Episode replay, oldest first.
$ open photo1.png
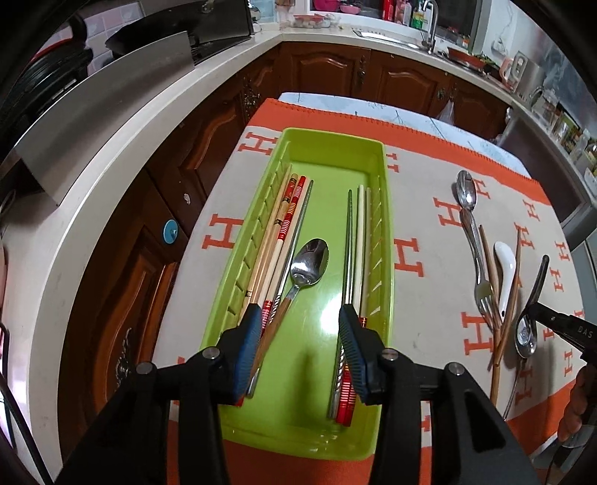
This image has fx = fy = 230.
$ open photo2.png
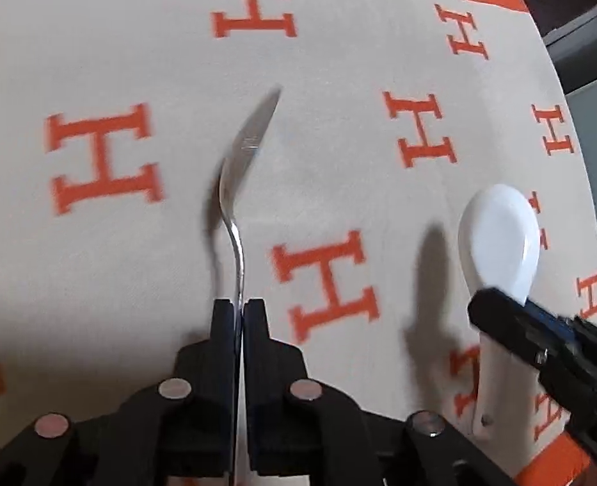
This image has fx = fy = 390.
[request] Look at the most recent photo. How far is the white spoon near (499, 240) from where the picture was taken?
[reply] 6.4 in
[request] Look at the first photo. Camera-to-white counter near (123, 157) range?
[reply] 6.5 in
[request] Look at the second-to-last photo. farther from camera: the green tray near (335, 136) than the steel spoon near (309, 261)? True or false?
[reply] True
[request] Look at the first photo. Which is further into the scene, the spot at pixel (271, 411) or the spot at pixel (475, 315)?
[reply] The spot at pixel (475, 315)
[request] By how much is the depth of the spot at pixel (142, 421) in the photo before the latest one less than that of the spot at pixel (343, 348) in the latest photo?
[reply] 5.6 in
